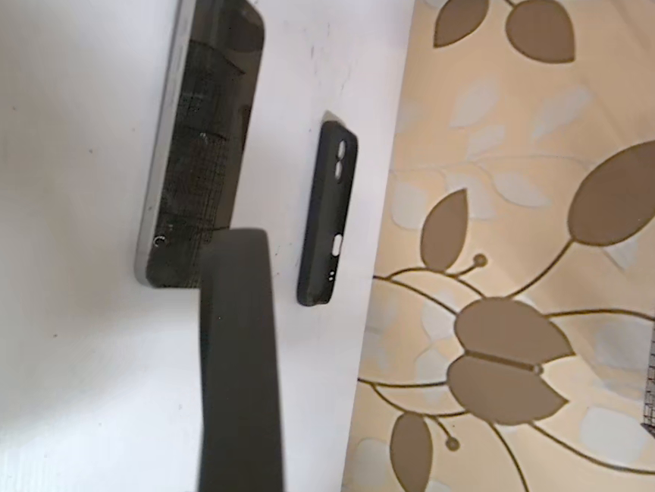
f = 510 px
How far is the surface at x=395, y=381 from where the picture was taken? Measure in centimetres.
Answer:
~74.9 cm.
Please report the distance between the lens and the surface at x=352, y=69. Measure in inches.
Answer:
~19.1 in.
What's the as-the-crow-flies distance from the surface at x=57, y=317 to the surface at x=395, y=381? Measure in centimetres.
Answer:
~62.0 cm.
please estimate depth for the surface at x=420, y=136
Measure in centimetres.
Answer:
~75.5 cm.
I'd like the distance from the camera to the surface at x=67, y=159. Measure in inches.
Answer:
~6.9 in.
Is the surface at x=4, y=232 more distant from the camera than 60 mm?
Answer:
Yes.
